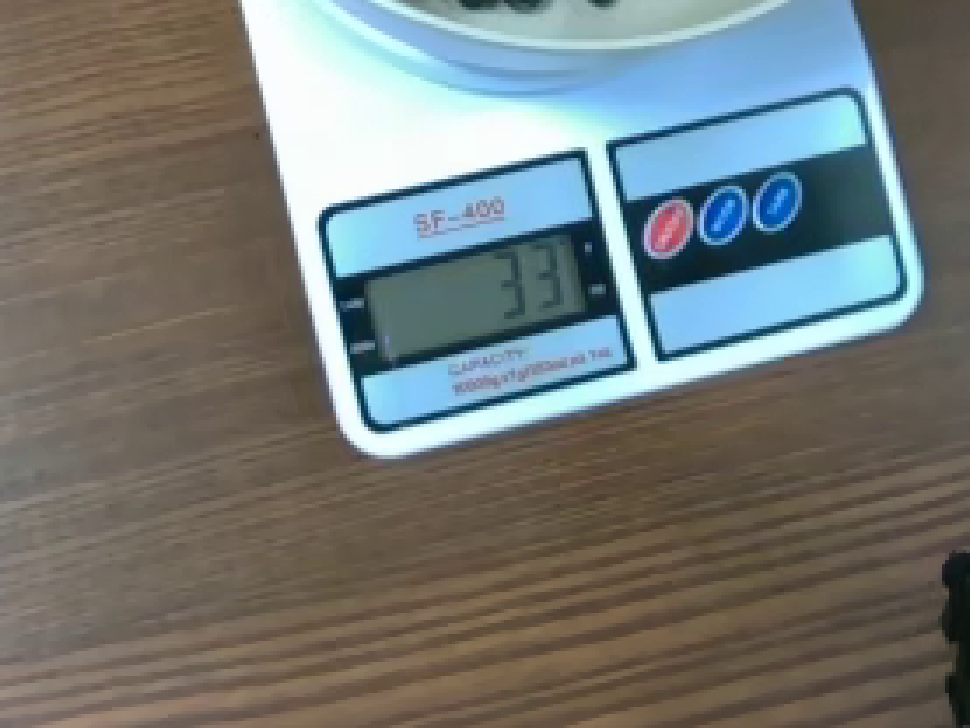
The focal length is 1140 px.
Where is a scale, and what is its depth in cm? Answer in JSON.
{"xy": [625, 236], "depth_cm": 28.0}
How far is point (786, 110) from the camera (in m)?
0.285
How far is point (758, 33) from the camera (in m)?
0.287
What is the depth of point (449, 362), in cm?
27.3
